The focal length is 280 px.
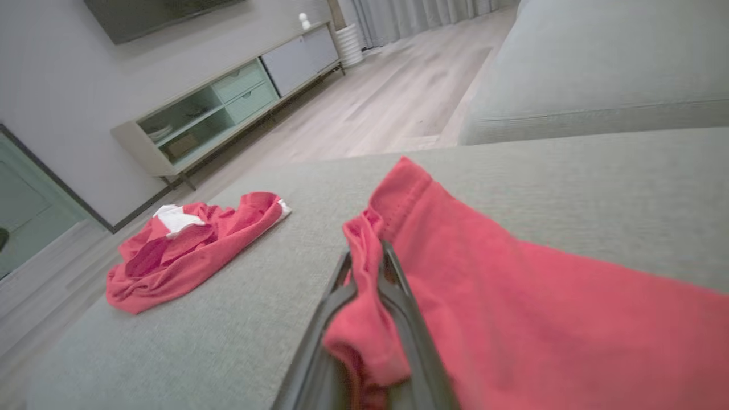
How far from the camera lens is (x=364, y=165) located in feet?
1.257

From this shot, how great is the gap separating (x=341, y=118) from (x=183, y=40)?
1271 millimetres

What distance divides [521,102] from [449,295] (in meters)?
0.424

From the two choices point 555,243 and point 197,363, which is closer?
point 555,243

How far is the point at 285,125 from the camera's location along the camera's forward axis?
7.210ft

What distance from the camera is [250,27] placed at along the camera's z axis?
2.292 m

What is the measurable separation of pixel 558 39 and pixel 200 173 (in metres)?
2.202

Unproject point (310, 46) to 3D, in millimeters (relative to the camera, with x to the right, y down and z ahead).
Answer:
(-470, -1572, 2406)

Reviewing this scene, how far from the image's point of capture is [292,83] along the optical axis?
2280 mm

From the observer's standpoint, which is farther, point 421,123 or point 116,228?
point 116,228

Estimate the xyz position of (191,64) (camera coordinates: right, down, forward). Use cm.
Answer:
(-124.2, -117.2, 196.5)

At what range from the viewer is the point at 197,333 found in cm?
24.7

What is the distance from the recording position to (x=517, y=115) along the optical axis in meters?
0.421

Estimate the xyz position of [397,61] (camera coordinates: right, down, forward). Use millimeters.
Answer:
(288, -1481, 2469)

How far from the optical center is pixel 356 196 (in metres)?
0.317

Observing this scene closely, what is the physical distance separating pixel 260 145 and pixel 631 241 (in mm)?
2166

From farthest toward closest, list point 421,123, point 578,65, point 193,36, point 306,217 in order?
point 193,36 → point 421,123 → point 578,65 → point 306,217

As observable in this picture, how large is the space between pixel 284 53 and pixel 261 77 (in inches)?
12.50

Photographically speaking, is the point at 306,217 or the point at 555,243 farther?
the point at 306,217

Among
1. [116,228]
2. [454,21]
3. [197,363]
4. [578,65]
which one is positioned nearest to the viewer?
[197,363]

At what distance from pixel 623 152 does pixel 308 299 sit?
29.0cm

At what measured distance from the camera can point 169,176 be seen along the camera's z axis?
1936 millimetres

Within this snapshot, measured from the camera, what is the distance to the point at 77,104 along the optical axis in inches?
59.53
